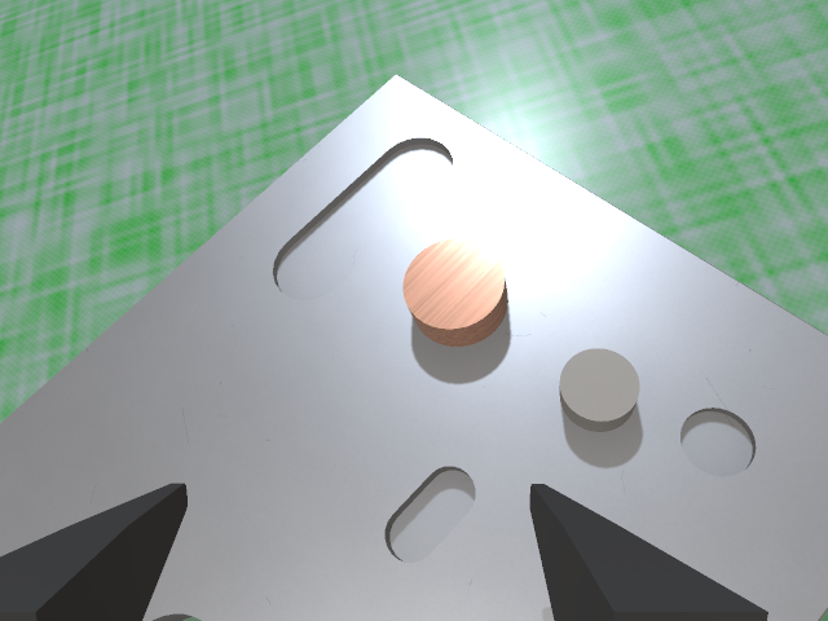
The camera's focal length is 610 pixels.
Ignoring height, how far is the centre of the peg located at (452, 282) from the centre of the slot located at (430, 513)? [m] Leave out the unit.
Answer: 0.061
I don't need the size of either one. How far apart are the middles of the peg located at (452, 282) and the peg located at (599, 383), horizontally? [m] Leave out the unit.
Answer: 0.048
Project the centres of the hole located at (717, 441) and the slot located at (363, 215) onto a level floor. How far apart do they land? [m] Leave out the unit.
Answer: 0.124
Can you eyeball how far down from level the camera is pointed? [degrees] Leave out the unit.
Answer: 61
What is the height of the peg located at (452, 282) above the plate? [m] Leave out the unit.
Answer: 0.012
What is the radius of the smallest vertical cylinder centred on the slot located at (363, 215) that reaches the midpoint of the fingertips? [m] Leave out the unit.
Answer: 0.097
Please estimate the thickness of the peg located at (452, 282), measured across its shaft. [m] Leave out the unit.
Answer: 0.029
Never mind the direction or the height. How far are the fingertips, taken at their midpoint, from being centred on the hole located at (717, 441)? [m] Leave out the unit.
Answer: 0.083
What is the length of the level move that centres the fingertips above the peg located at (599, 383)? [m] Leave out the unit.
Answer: 0.062
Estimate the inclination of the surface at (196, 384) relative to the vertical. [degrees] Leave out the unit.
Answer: 90
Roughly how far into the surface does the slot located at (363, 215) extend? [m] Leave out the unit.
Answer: 0.003
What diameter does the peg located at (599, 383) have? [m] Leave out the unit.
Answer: 0.019
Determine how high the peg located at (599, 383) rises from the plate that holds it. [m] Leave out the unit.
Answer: 0.010
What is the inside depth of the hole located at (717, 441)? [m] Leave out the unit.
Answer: 0.003
